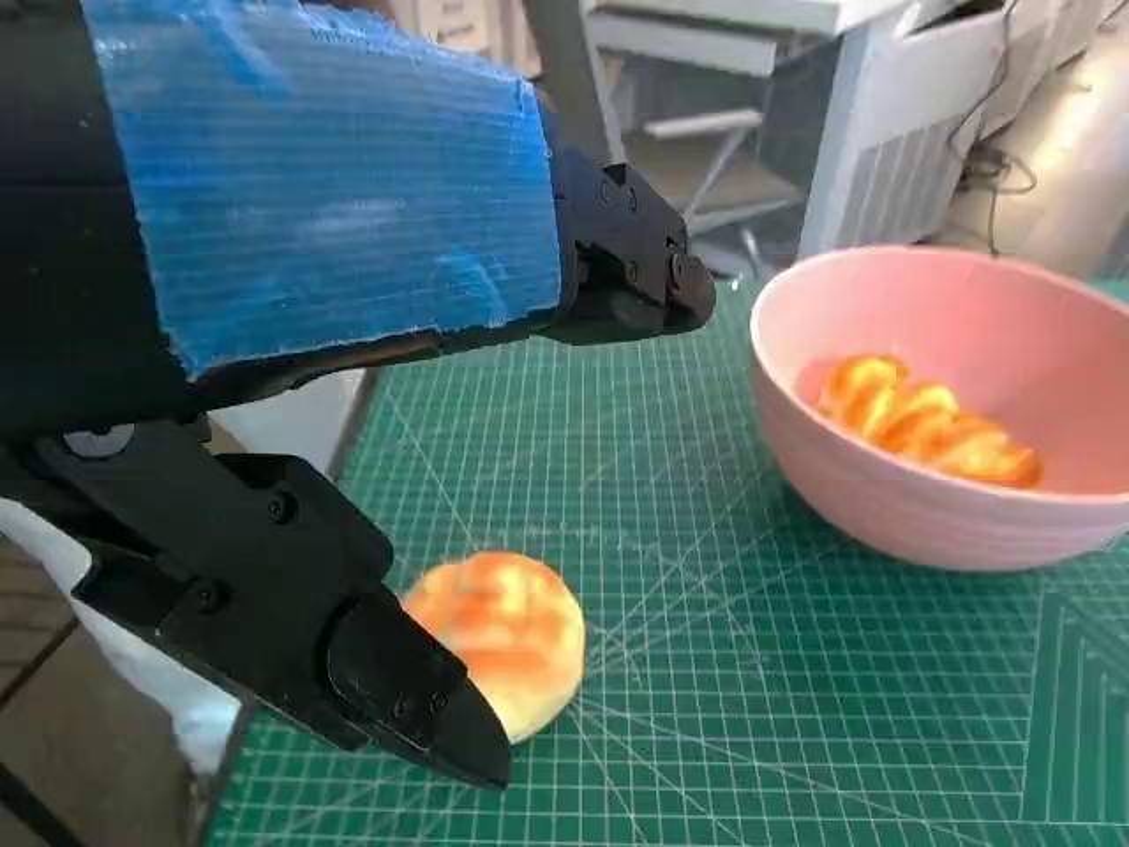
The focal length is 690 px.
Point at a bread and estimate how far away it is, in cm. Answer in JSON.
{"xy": [500, 609], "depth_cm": 26.1}
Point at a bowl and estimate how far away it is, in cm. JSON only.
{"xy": [1029, 344], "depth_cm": 35.8}
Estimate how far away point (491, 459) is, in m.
0.392
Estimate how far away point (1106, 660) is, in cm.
29.1
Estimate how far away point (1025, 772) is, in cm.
25.8
